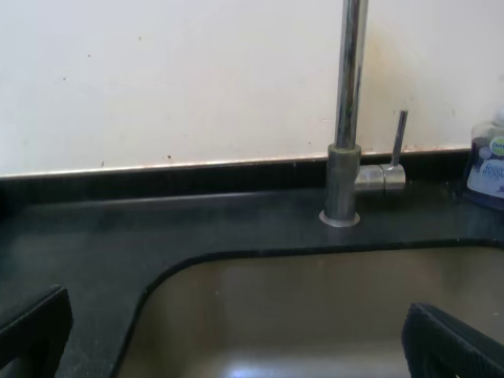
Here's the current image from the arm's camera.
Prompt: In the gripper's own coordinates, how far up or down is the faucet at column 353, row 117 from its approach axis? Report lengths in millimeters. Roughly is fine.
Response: 31 mm down

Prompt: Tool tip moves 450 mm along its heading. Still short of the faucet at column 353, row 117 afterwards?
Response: no

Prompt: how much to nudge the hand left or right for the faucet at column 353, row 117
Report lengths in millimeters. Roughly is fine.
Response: 121 mm right

